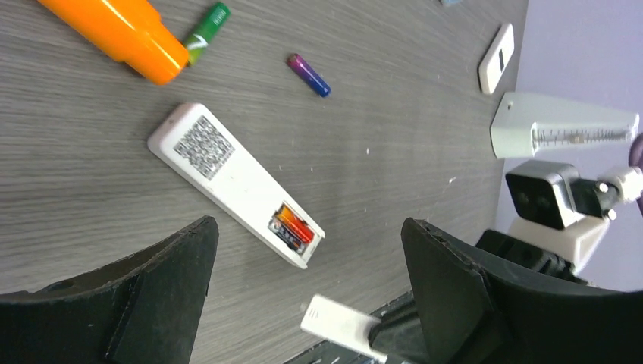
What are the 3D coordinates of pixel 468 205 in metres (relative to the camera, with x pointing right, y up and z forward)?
(0.264, -0.041, 0.583)

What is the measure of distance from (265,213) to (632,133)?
60.8 cm

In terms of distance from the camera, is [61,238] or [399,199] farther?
[399,199]

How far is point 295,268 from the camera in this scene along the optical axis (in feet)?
0.927

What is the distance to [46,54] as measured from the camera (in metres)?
0.145

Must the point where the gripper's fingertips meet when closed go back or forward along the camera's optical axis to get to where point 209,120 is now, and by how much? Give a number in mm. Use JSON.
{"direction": "forward", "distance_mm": 35}

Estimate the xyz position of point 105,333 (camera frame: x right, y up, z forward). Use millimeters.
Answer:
(-45, -31, 67)

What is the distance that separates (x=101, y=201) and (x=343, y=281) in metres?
0.235

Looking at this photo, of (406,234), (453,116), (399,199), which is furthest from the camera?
(453,116)

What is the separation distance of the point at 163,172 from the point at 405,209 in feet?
0.984

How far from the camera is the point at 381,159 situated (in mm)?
355

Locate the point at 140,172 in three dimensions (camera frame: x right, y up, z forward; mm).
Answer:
(-100, 6, 181)

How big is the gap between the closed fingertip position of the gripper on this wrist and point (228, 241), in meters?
0.104

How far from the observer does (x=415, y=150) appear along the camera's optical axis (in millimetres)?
407

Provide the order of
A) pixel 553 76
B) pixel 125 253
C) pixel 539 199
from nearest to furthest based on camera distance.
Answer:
pixel 125 253 → pixel 539 199 → pixel 553 76

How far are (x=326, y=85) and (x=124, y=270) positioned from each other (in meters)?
0.213

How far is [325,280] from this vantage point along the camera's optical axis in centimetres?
31.5

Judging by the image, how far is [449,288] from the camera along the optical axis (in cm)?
10.0

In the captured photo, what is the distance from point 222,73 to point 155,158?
0.222ft

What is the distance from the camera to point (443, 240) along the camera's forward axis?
0.358 ft

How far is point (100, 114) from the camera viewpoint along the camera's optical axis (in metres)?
0.163

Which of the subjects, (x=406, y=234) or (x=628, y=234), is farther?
(x=628, y=234)

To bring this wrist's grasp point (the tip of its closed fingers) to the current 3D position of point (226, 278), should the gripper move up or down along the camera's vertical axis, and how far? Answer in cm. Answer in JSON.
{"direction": "down", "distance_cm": 5.0}

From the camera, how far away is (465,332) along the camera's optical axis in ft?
0.292

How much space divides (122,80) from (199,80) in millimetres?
43

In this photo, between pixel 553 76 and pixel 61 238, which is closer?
pixel 61 238

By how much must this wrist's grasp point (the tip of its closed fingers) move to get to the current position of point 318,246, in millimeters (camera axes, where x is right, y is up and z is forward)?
(0, -40, 151)
